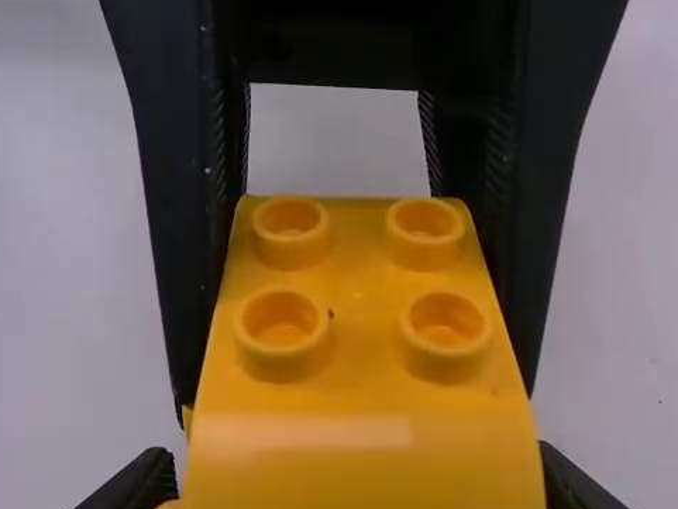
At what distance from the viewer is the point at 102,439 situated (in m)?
0.113

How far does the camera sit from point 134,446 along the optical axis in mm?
112

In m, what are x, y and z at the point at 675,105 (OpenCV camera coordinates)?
(0.137, -0.061, 0.225)

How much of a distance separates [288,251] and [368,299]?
0.013 m

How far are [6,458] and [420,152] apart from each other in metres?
0.150

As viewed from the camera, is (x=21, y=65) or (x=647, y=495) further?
(x=21, y=65)

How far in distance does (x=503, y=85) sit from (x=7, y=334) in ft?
0.415

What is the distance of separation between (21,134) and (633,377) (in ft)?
0.705

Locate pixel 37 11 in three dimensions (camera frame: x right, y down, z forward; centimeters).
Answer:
(-16.3, -13.1, 30.2)

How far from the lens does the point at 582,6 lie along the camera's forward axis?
0.071 metres

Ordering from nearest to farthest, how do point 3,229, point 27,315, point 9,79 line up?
point 27,315
point 3,229
point 9,79

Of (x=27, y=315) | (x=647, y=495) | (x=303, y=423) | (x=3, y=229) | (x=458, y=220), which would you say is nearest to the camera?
(x=303, y=423)

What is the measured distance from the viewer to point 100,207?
17.2cm

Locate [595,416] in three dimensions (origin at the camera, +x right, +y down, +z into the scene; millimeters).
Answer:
(55, 35, 117)

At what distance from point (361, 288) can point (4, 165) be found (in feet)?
0.569

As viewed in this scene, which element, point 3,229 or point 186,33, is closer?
point 186,33

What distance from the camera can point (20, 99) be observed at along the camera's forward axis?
22.7 centimetres

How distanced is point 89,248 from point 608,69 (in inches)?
9.02

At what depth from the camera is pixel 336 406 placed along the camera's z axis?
0.177 ft

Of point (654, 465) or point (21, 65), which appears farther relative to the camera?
point (21, 65)

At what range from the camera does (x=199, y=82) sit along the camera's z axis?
6.6 centimetres

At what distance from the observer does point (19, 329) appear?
0.136 m

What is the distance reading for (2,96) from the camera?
229 millimetres
